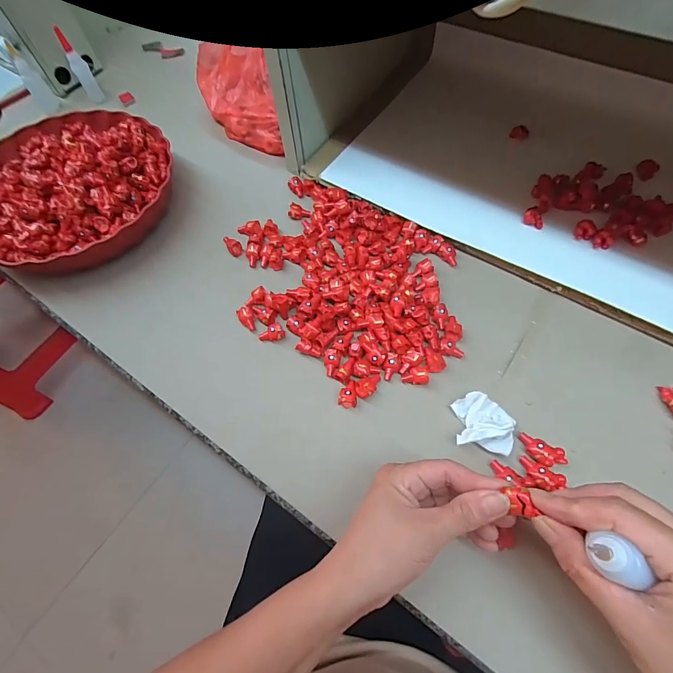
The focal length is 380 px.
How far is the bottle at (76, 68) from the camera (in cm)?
55.5
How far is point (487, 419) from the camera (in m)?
0.312
